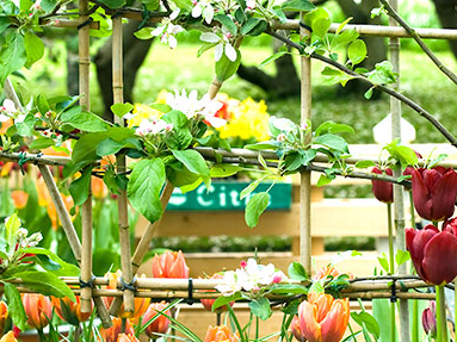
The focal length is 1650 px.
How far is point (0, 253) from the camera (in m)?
1.874
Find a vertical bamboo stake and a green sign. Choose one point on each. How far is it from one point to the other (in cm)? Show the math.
Vertical bamboo stake: pixel (304, 112), depth ≈ 199.6 cm
Green sign: pixel (228, 197), depth ≈ 333.7 cm
Gap across the image ≈ 26.6 cm
Depth gap = 333.7 - 199.6 = 134.1 cm
Straight-line distance = sqrt(gap across the image^2 + depth gap^2) = sqrt(26.6^2 + 134.1^2) = 136.7 cm
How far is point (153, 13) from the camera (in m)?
2.005
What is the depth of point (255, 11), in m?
1.919
